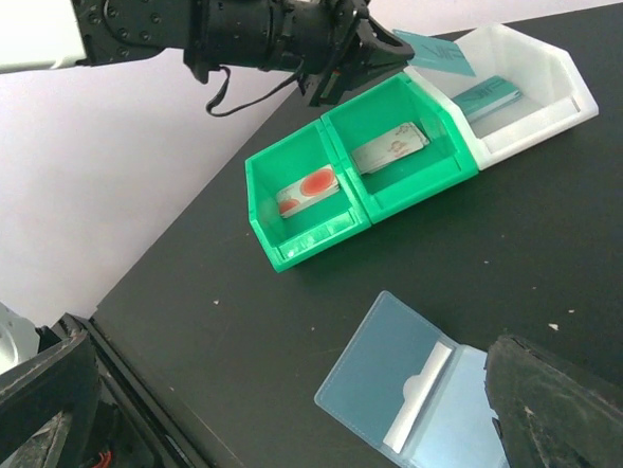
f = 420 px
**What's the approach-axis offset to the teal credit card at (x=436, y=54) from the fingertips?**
To be level with the teal credit card at (x=436, y=54), the gripper must still advance 37.5 cm.

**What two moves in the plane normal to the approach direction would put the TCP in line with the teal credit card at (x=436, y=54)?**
Aligning the claw with the teal credit card at (x=436, y=54) in the gripper frame takes 14.7 cm to the right and 3.6 cm up.

